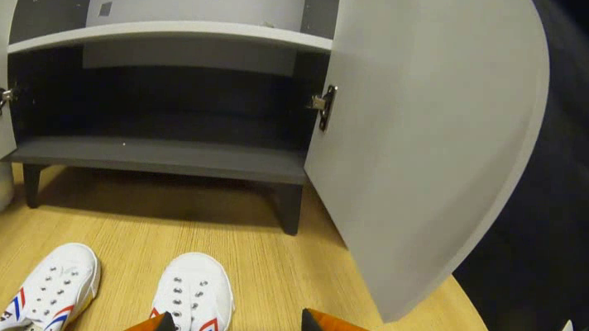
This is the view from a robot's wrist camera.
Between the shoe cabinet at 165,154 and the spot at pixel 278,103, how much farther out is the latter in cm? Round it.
~31 centimeters.
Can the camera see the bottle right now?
No.
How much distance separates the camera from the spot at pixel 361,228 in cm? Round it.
~23 centimeters.
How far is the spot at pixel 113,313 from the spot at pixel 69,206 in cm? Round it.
~25 centimeters.
